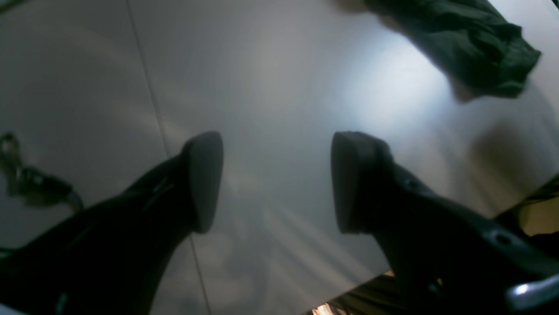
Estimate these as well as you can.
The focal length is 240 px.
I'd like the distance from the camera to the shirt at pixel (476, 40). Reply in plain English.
Maybe 27.4 cm.
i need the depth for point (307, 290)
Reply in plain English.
Somewhere near 17.1 cm.
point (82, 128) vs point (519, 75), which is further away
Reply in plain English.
It would be point (519, 75).
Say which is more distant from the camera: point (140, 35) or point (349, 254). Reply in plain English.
It's point (140, 35).
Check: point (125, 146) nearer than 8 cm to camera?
nope
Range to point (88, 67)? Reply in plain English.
20.5 cm from the camera.
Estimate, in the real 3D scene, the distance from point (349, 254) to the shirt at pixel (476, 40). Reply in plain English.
My estimate is 29.0 cm.
